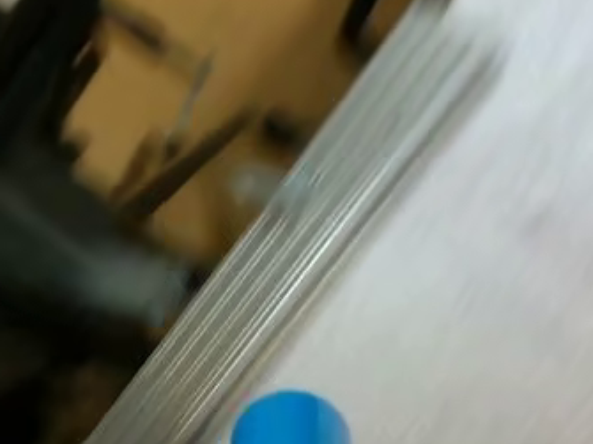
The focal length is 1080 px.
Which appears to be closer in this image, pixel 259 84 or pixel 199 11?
pixel 259 84

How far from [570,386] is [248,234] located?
0.801ft

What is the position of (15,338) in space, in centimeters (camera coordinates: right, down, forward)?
(-44.0, 18.2, 165.9)

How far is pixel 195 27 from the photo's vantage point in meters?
2.396

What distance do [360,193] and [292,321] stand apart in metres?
0.077

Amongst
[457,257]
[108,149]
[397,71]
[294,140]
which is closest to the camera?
[457,257]

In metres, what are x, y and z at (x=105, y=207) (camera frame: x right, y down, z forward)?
(-0.286, -0.022, 1.606)

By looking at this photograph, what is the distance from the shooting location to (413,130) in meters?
0.572

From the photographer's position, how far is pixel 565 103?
20.22 inches

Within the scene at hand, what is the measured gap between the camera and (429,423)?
0.474 meters

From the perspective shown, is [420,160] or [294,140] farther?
[294,140]

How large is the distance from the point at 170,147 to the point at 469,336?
1.764 m

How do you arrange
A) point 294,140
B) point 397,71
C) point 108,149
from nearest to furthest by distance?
point 397,71, point 294,140, point 108,149

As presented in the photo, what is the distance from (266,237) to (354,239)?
59mm

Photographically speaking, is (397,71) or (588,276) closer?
(588,276)

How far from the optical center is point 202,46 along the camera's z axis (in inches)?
91.74

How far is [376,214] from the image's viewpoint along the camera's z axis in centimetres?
57.4

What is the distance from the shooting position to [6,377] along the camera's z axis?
1.673 m

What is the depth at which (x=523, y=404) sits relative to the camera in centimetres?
44.3

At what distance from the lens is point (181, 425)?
58.9cm

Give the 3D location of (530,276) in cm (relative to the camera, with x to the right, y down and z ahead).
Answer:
(10.1, 2.4, 47.6)

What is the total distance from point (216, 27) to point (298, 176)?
175.9 cm

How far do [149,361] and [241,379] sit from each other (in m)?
0.084
